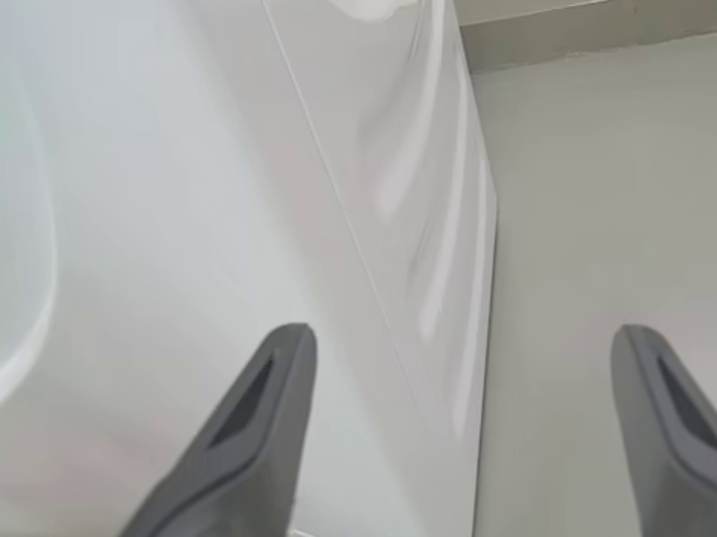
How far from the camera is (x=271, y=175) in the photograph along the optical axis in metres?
0.270

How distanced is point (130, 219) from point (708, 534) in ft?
0.818

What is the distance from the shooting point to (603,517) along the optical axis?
495mm

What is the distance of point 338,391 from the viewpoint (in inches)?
12.90

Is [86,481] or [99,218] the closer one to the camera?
[99,218]

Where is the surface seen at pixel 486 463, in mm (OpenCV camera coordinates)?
(97, 149, 559)

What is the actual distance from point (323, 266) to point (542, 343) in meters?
0.381

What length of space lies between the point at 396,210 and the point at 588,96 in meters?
0.619

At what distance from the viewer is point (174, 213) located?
27.9cm

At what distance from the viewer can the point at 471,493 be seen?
509 millimetres

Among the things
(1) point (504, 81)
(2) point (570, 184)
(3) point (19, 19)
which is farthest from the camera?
(1) point (504, 81)

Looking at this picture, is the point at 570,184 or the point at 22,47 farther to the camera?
the point at 570,184

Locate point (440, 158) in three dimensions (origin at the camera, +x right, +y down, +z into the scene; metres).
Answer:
(0.058, -0.078, 0.529)

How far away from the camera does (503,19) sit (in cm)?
100.3

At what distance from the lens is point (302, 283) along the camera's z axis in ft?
0.961

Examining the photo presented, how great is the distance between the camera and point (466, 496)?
1.605ft

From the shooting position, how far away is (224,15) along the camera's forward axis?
0.810 feet

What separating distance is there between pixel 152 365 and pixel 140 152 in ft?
0.373

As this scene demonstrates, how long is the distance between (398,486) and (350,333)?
0.099 m

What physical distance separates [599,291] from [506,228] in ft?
0.455

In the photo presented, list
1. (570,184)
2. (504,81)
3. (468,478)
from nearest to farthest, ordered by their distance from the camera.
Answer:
(468,478) → (570,184) → (504,81)

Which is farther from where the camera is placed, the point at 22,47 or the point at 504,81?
the point at 504,81

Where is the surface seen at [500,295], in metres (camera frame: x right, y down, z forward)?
(0.133, 0.026, 0.695)
